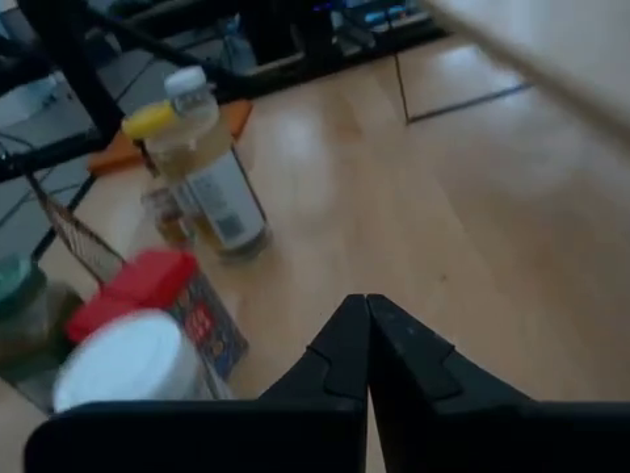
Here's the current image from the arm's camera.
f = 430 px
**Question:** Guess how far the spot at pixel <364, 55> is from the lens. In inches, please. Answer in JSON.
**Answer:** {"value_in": 26.2}

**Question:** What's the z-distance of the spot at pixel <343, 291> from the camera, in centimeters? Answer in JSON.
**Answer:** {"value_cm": 29.3}

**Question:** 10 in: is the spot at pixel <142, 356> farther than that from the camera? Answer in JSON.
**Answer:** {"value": false}

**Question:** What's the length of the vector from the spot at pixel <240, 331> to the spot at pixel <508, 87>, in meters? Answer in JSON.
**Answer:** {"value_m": 0.389}

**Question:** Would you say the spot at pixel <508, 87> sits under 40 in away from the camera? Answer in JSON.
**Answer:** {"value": true}

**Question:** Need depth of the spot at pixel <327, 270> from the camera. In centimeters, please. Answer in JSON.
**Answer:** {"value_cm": 31.5}

